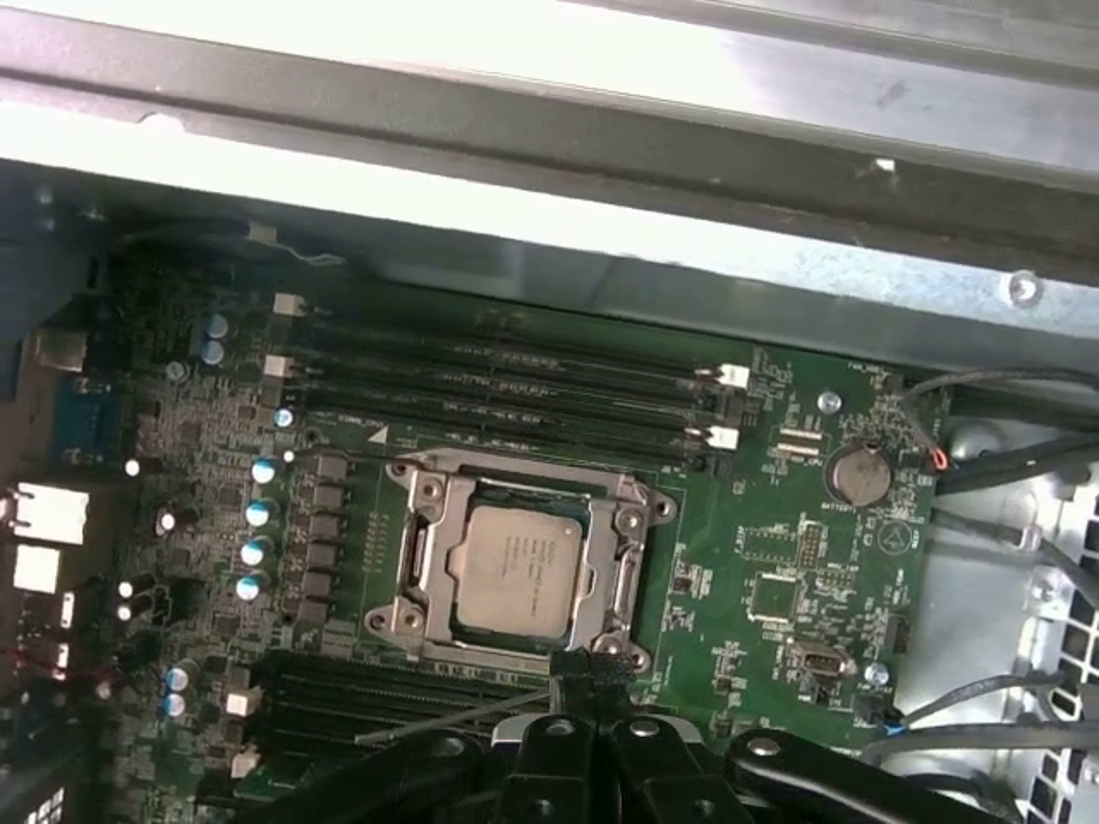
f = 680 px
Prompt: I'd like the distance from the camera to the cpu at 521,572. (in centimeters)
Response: 23.8

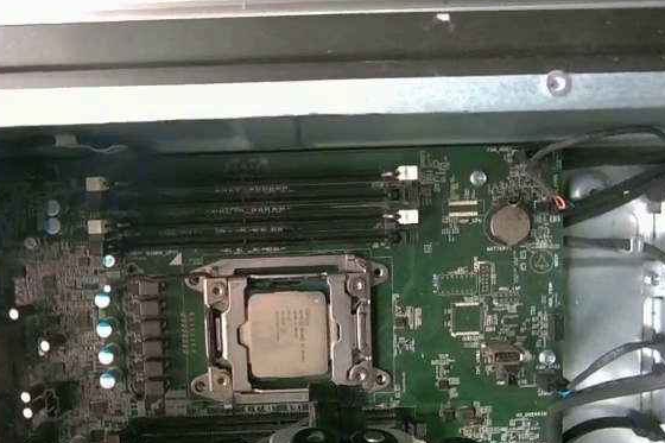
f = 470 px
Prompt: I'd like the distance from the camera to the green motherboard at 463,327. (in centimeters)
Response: 24.7

